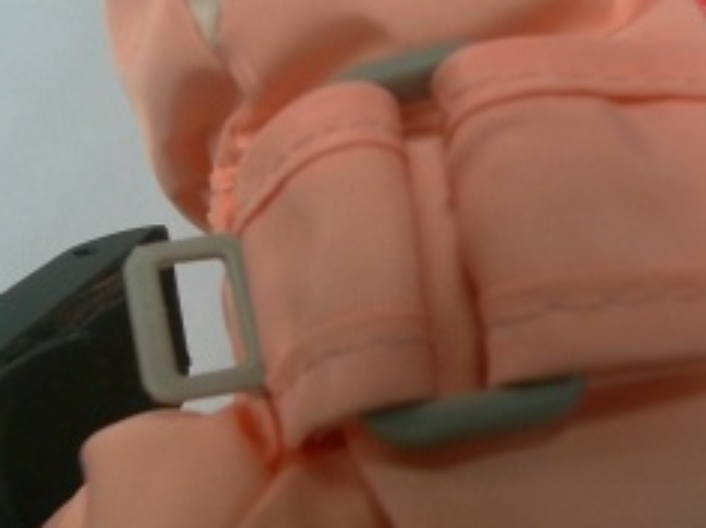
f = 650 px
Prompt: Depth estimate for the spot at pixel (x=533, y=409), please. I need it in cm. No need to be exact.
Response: Approximately 5cm.

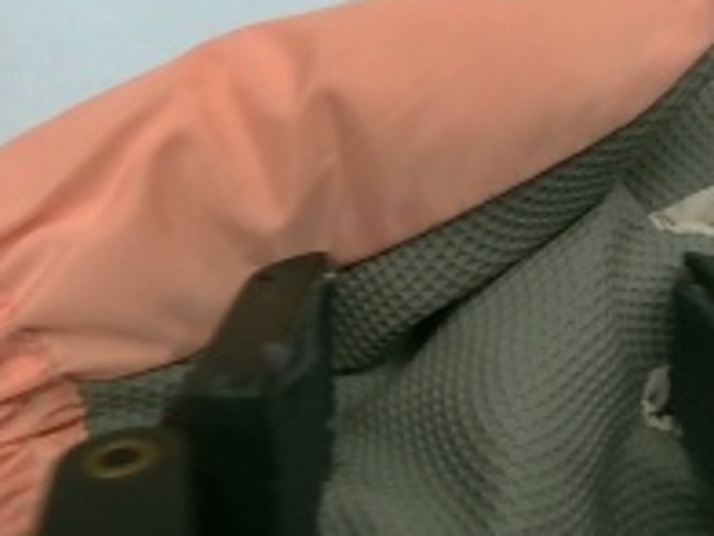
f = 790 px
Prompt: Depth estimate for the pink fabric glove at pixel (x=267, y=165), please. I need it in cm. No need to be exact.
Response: Approximately 10cm.

